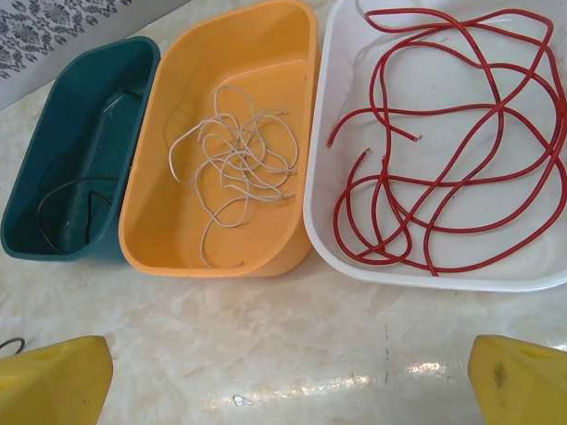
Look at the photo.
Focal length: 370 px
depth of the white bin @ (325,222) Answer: 248 mm
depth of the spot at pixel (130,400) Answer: 317 mm
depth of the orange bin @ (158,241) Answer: 326 mm
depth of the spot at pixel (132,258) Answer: 283 mm
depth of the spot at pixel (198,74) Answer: 382 mm
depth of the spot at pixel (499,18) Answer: 284 mm
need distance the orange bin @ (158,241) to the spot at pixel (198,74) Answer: 180 mm
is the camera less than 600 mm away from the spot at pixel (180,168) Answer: yes
